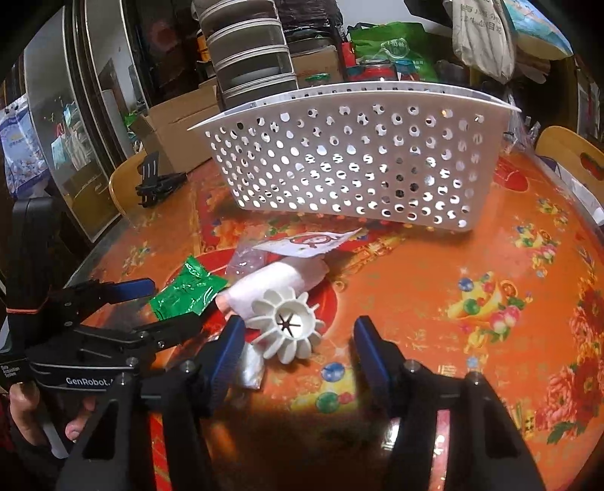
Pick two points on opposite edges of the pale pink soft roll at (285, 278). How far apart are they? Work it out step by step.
Real span ≈ 7.8 cm
Edge pixels: (220, 309), (324, 261)
Span in the image = √((324 − 220)² + (309 − 261)²) = 115 px
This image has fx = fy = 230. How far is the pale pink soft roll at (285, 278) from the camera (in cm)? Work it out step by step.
Depth = focal length × real span ÷ span in the image = 230 × 7.8 ÷ 115 = 15.6 cm
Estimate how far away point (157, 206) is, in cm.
41.0
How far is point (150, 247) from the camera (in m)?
0.294
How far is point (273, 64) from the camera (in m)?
0.505
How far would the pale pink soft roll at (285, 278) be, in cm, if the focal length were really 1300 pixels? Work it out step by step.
Depth = focal length × real span ÷ span in the image = 1300 × 7.8 ÷ 115 = 88.2 cm
